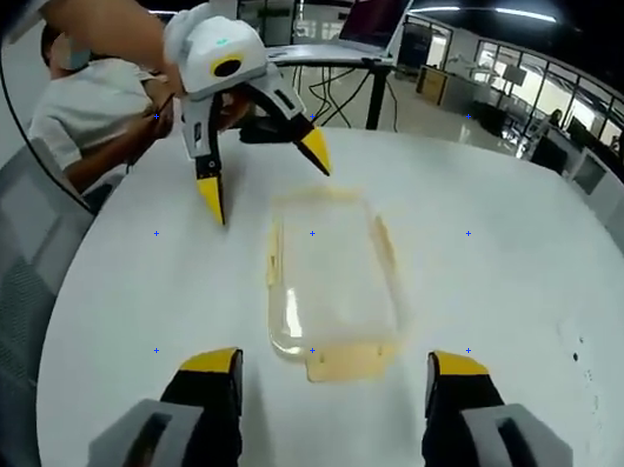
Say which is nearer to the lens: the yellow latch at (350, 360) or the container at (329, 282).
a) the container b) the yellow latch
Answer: b
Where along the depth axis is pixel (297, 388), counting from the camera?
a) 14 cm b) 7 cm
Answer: a
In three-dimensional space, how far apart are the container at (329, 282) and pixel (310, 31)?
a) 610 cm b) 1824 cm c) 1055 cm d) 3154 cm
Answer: a
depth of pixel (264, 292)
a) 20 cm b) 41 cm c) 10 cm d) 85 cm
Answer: a
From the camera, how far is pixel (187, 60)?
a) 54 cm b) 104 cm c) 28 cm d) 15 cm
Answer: d
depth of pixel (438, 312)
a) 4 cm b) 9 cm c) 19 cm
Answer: c
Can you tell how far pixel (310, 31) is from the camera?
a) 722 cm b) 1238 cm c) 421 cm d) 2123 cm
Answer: c
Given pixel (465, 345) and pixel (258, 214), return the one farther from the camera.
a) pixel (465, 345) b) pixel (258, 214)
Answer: b
